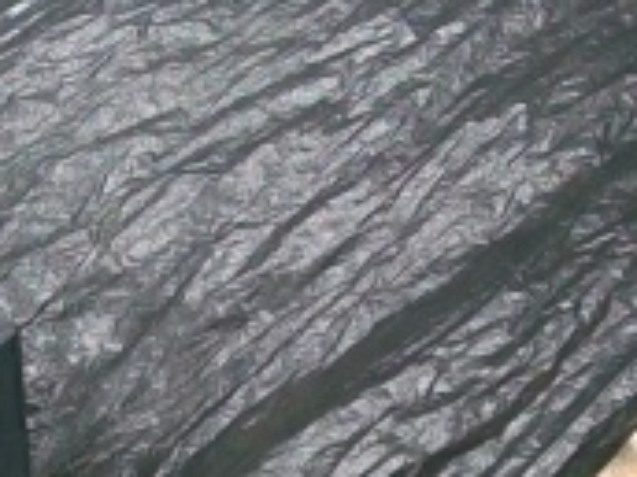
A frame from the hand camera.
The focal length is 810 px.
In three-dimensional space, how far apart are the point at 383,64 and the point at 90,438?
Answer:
4 in
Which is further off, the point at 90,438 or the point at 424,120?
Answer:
the point at 424,120
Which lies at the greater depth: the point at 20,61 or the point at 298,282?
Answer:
the point at 20,61
